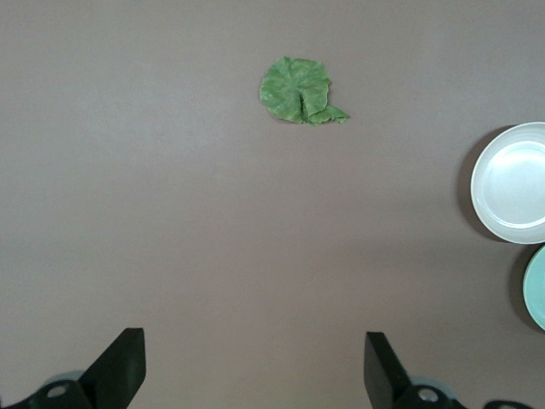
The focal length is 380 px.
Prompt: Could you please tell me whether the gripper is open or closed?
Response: The gripper is open.

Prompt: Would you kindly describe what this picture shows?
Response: A crinkled green leaf lies on a plain greyish-brown surface, with a white round dish and a pale teal round item partly in view at the right and two black gripper fingers at the bottom.

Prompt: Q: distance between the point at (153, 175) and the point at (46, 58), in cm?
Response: Best guess: 26.1 centimetres.

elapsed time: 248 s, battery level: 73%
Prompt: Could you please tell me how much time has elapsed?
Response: The elapsed time is 248 s.

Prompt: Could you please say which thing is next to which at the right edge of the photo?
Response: A teal round item next to a white dish

